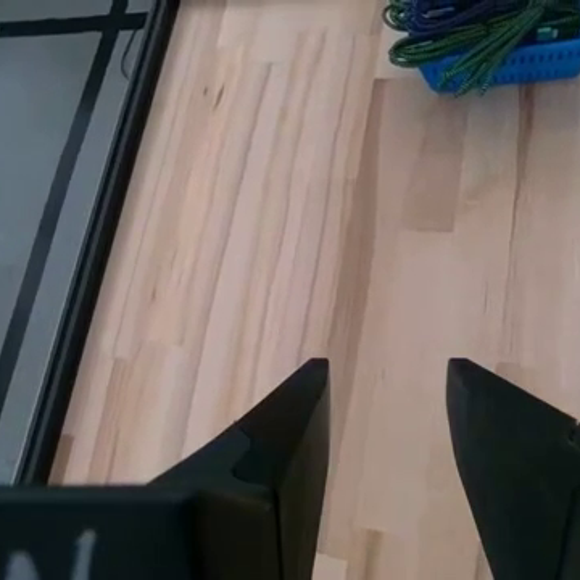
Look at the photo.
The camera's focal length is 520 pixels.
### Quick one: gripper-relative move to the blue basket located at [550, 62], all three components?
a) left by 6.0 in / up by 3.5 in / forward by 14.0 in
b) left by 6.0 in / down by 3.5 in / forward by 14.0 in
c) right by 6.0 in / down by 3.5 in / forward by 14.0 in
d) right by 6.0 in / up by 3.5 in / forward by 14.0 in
d

